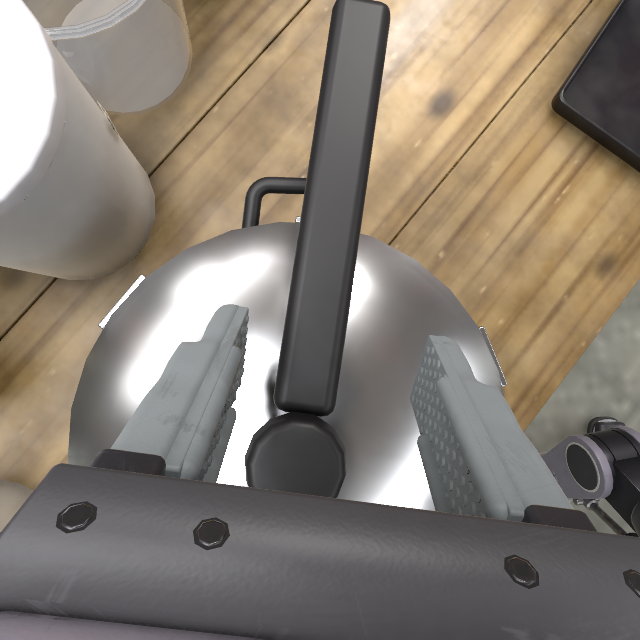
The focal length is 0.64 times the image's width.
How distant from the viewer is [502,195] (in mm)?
393

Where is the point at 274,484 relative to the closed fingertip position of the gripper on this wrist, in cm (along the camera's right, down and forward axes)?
(-2.3, 5.3, 1.4)

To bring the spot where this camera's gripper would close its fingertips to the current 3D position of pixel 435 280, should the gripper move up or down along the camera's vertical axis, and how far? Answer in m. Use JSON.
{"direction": "up", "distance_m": 0.035}

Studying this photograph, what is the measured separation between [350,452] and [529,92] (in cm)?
39.2

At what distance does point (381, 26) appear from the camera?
19.3cm

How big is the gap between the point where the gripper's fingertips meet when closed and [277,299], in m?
0.068

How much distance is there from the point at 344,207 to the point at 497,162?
27.8cm

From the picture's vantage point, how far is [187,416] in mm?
91

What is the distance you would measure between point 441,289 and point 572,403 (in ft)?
3.873

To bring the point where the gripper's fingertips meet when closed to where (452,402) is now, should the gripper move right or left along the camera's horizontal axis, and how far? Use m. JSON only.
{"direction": "right", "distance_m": 0.031}

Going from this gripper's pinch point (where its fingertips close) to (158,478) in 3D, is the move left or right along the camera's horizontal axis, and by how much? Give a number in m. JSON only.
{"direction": "left", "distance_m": 0.029}

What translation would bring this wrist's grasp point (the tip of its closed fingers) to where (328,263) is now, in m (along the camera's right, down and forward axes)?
(-0.001, -0.037, 0.031)

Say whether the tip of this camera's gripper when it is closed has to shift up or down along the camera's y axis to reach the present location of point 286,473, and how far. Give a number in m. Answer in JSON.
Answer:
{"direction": "down", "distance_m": 0.049}

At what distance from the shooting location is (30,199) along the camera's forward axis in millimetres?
213

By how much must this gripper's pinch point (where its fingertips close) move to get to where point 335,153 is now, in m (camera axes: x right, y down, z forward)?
(0.002, -0.087, 0.034)

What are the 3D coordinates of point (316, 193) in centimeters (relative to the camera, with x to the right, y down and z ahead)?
(-0.2, -5.6, 18.6)

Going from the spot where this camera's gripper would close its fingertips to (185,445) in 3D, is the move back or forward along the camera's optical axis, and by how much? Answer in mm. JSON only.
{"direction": "back", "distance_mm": 70}

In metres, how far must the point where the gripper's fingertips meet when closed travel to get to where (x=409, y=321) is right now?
0.078

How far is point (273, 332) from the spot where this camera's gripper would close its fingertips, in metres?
0.061

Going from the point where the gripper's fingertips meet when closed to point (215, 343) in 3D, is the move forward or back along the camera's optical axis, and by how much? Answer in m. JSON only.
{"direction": "back", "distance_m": 0.035}
